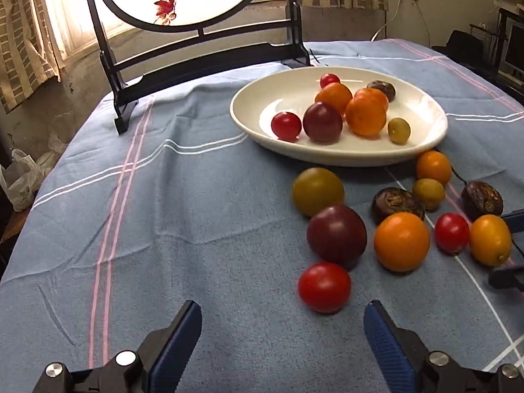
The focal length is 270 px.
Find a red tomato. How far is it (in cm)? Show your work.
Pixel: (324, 286)
Endpoints: (306, 268), (344, 306)
Apparent span = √((344 − 306)² + (306 − 268)²) = 54 px
Real span ≈ 3.1 cm
Depth = focal length × real span ÷ apparent span = 270 × 3.1 ÷ 54 = 15.5 cm
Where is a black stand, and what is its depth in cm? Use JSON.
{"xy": [202, 62], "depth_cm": 39.3}
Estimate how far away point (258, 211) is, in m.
0.21
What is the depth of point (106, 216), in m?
0.23
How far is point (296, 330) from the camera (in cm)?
15.1
